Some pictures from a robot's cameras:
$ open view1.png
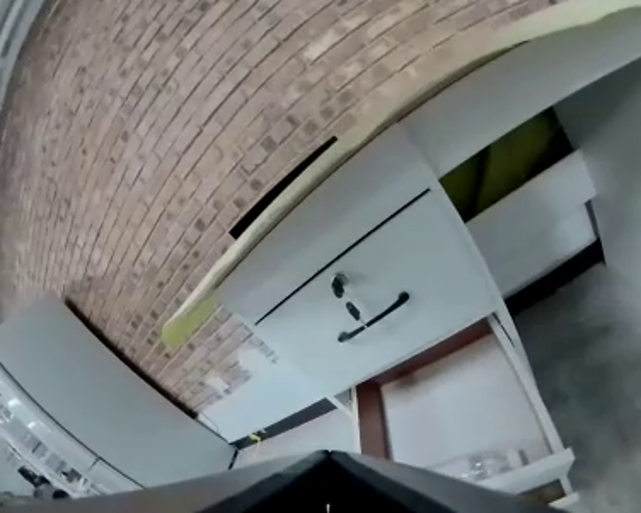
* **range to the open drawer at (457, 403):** 38 centimetres
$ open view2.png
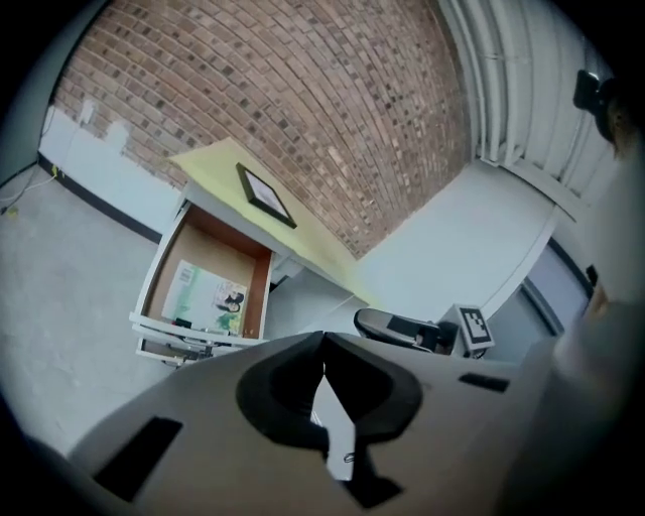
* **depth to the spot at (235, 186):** 27 centimetres
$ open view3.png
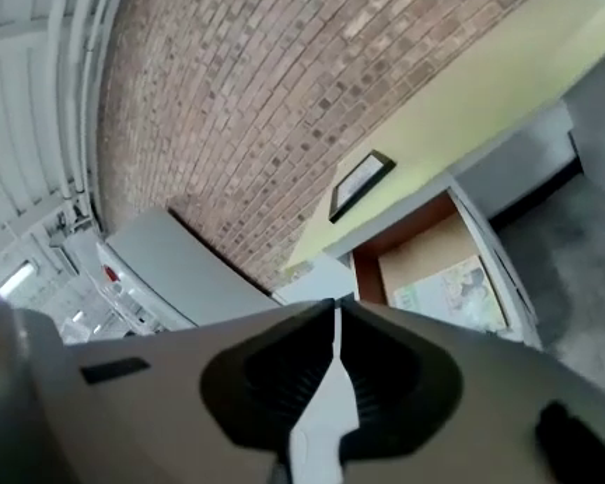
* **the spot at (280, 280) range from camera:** 169 centimetres
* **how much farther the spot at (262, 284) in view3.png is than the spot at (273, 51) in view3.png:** 117 centimetres
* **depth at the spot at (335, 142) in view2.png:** 75 centimetres
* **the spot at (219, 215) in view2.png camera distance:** 31 centimetres
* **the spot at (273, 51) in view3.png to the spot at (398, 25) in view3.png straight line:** 51 centimetres
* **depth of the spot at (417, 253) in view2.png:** 128 centimetres
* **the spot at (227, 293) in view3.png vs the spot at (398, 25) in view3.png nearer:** The spot at (398, 25) in view3.png
